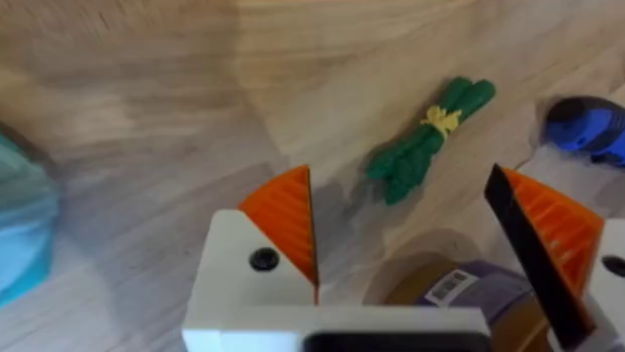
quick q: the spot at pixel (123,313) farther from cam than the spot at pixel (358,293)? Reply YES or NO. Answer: NO
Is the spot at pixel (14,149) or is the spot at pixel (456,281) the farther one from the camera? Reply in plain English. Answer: Comparing how far the spot at pixel (14,149) and the spot at pixel (456,281) are from the camera, the farther is the spot at pixel (456,281).
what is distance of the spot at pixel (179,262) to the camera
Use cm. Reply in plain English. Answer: From the viewpoint of this photo, the spot at pixel (179,262) is 19.0 centimeters away.
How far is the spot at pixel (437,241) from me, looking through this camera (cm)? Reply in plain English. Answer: From the viewpoint of this photo, the spot at pixel (437,241) is 28.0 centimeters away.
